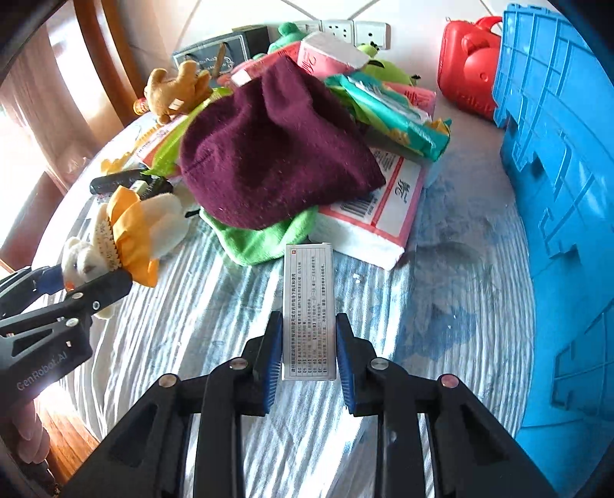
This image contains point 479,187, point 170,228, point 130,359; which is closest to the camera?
point 170,228

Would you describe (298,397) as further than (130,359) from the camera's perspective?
No

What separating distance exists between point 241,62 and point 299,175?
20.89 inches

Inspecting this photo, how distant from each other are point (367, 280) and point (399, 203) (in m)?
0.076

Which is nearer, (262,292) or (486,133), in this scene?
(262,292)

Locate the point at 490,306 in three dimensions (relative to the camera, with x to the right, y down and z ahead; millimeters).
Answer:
(186, 48, 183)

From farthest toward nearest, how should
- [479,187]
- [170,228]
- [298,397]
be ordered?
[479,187] → [298,397] → [170,228]

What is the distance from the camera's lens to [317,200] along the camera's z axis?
184mm

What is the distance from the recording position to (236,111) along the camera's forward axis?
0.720ft

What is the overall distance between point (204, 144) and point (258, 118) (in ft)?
0.204

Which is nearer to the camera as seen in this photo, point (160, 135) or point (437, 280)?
point (437, 280)

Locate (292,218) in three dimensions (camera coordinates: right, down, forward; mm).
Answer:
(-11, -34, 195)

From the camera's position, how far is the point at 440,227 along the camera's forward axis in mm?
234

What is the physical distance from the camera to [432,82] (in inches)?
17.32

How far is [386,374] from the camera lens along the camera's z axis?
0.070m

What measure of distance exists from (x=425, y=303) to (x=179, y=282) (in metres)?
0.251

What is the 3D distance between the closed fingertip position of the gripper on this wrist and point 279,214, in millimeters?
96

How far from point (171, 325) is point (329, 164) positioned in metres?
0.216

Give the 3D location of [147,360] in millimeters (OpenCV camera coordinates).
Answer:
(-166, 105, 189)

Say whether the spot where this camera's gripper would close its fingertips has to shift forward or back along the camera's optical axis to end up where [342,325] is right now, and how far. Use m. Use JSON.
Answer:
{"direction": "back", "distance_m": 0.024}

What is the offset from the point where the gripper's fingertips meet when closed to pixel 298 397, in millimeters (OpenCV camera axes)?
(-8, 75, 39)

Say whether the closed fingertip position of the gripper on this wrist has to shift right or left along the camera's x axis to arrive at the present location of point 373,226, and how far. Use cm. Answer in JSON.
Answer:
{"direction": "right", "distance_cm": 5.2}

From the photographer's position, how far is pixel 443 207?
248 millimetres

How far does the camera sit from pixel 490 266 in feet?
0.668

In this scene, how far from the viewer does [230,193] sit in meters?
0.192

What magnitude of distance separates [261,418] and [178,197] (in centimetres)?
30.4

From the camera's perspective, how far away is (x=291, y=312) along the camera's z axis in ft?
0.369
